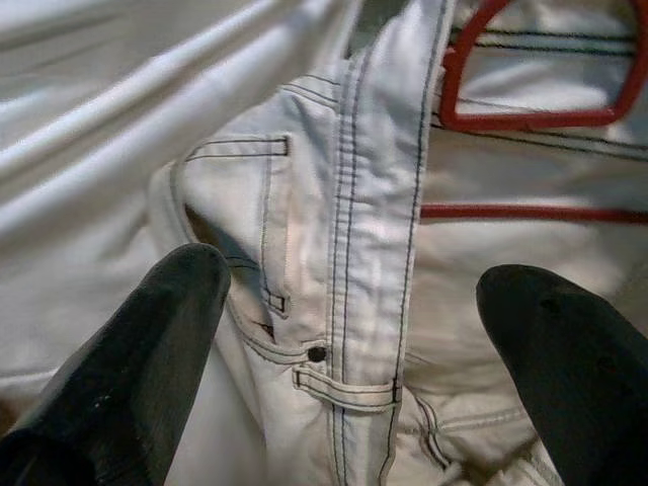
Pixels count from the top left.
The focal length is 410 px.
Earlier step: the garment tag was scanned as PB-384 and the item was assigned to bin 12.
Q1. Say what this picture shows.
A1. A pair of white jeans with dark stitching lies between two black gripper fingers, with white fabric on the left and red parts on the right.

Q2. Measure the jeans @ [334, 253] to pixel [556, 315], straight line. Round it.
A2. 0.10 m

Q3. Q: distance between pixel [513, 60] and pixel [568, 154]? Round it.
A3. 0.04 m

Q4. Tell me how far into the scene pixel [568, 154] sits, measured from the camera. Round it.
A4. 0.15 m

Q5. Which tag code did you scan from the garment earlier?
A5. PB-384

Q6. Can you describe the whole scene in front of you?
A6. Your two black gripper fingers reach in from the lower corners over a pair of off-white jeans with dark stitching, a pocket and a small dark rivet. Smooth white fabric fills the left side. On the right, a red loop-shaped frame and a thin red bar lie against more of the pale fabric.

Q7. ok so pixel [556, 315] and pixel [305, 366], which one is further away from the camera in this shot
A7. pixel [305, 366]

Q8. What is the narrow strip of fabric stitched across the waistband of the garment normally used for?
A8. Holding a belt in place

